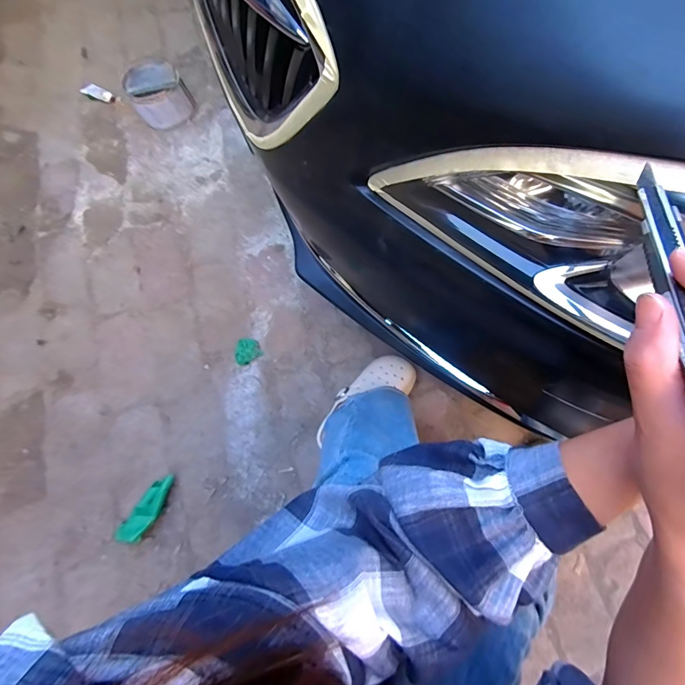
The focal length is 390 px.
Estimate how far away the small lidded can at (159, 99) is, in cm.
107.4
